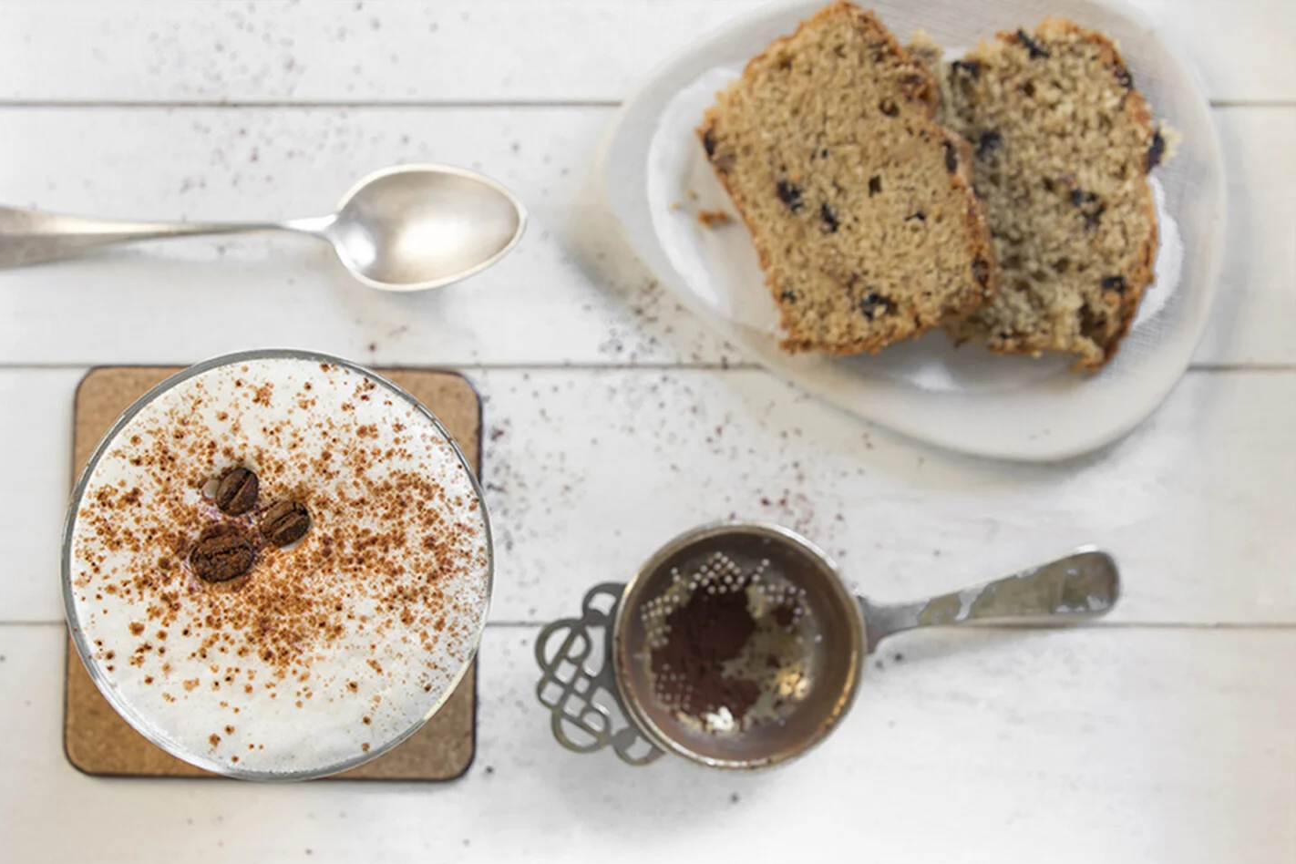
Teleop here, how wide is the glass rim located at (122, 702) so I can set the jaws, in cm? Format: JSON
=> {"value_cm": 8.6}
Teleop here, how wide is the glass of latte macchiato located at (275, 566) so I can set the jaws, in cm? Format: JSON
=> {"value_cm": 8.6}
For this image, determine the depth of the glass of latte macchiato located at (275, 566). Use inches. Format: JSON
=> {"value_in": 12.2}
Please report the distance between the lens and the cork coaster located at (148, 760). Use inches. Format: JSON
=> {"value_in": 14.4}
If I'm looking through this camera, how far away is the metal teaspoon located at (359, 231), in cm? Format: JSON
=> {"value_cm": 37.3}
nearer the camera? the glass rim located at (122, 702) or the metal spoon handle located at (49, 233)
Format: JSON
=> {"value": "glass rim"}
